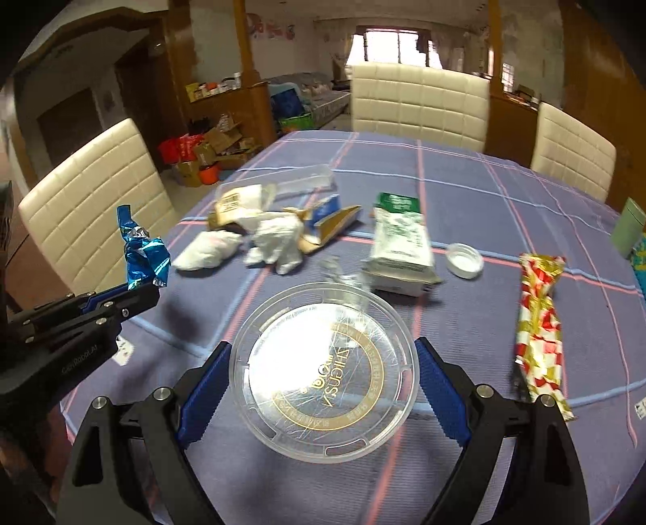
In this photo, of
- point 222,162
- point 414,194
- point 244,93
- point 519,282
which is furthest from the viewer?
point 222,162

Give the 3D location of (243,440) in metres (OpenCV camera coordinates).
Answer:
(-0.054, 0.113, 0.136)

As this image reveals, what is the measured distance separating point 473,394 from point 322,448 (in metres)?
0.07

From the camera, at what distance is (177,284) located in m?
0.24

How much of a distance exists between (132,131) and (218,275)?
0.57 meters

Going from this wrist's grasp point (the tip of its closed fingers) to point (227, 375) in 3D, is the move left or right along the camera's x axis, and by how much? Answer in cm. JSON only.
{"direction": "left", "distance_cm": 4.6}

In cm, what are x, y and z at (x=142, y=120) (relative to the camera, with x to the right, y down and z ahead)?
(-244.5, -209.2, 219.3)

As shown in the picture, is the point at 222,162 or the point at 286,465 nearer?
the point at 286,465

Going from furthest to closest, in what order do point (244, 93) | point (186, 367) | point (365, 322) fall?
point (244, 93) > point (186, 367) > point (365, 322)

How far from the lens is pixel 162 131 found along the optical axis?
6.755 ft

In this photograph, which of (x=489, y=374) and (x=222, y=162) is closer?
(x=489, y=374)

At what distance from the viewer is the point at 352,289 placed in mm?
134

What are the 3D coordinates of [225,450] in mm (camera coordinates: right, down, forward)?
(-67, 122, 130)

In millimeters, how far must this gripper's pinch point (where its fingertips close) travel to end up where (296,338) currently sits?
17

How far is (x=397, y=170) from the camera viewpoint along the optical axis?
14.74 inches

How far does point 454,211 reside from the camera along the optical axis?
0.953ft

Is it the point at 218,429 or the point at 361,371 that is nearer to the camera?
the point at 361,371

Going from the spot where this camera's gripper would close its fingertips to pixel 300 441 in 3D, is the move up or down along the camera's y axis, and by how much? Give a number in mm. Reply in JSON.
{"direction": "down", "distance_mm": 37}

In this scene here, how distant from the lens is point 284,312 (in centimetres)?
12.9

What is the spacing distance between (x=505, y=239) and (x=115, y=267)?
80.7 cm

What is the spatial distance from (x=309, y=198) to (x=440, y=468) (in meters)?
0.33

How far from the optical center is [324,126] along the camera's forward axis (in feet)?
10.37

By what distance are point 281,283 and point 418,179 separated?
276 millimetres

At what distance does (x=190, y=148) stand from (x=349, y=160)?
2.26 metres

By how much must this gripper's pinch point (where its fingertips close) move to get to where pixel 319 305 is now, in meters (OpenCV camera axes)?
(-0.003, -0.020, 0.001)

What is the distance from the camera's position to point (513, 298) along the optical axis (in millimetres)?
193

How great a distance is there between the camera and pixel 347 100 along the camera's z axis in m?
3.77
